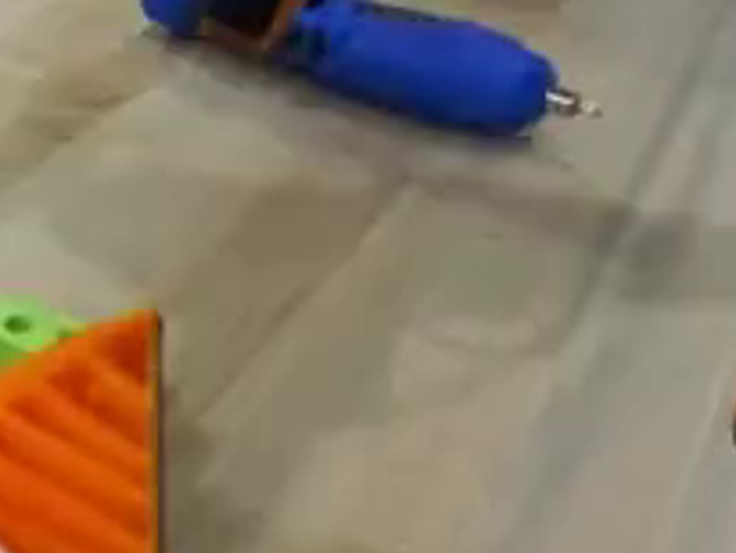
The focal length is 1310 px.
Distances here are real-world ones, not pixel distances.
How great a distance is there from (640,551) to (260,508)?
0.380ft

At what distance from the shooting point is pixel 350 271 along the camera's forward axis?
515mm

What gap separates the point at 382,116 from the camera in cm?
62.8

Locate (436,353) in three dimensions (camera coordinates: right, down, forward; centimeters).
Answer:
(2.3, 2.8, 48.2)

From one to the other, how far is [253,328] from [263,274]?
36mm

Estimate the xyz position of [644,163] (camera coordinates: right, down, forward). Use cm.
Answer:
(12.2, -5.1, 62.4)

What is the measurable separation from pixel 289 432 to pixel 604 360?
128 millimetres

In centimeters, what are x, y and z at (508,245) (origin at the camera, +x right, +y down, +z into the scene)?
(5.5, -1.2, 55.0)

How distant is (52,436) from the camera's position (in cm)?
15.8

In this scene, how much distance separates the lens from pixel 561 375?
481mm

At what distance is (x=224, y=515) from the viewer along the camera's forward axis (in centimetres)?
39.5

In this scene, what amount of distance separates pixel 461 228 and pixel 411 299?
0.060 metres

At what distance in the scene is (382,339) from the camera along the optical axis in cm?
48.3

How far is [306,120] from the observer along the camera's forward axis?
2.015 feet

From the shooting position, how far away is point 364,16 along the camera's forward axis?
2.025ft

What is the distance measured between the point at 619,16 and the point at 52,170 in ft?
1.198

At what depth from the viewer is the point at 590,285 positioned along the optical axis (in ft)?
1.751
